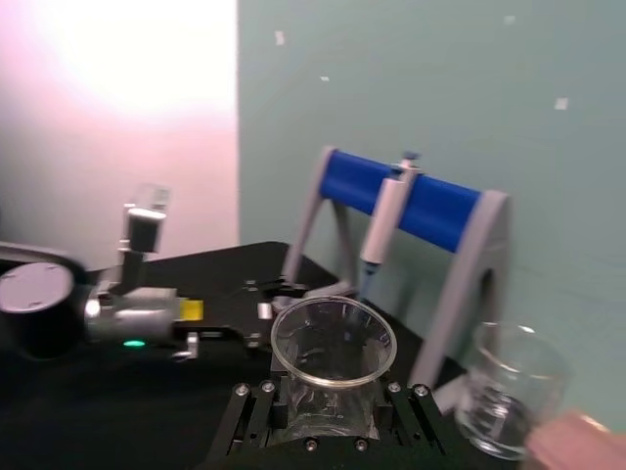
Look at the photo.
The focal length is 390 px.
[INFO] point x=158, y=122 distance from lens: 96 centimeters
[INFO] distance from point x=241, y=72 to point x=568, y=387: 95 centimeters
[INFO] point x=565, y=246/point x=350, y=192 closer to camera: point x=565, y=246
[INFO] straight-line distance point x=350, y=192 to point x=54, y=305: 37 centimeters
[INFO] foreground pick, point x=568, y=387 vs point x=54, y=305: point x=54, y=305
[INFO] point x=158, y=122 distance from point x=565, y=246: 91 centimeters
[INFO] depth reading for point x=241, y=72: 100 centimeters
